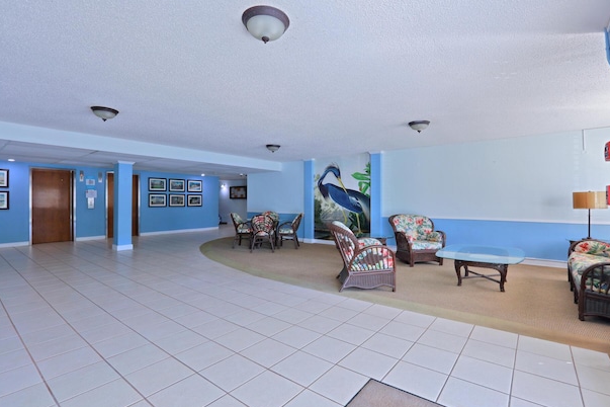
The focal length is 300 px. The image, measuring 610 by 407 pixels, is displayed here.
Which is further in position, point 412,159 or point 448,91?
point 412,159

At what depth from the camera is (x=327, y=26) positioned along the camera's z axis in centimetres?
205

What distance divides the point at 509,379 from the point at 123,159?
24.9ft

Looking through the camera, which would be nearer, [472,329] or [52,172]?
[472,329]

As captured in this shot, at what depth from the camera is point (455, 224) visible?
623 cm

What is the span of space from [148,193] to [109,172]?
1291 mm

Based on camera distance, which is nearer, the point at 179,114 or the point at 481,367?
the point at 481,367

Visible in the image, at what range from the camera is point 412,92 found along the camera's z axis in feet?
10.8

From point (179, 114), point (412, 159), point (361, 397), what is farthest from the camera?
point (412, 159)

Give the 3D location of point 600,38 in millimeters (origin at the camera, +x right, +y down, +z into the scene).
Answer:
(2161, -1204, 2182)

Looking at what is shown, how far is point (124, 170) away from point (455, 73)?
287 inches

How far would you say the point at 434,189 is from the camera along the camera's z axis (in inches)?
254

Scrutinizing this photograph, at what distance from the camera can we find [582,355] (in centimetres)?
235

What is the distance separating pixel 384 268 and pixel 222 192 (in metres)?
12.2

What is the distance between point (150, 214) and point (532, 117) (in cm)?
1028

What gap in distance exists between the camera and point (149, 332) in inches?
109

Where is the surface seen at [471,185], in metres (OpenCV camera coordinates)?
(3.34, -0.36, 6.02)

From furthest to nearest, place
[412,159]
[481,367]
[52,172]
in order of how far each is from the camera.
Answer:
1. [52,172]
2. [412,159]
3. [481,367]

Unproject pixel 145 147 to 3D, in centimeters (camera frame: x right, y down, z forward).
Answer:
(-329, -116, 622)

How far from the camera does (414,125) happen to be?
4459 millimetres

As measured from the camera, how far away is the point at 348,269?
3971 millimetres

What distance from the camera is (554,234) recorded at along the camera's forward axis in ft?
17.2

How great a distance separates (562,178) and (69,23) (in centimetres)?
682
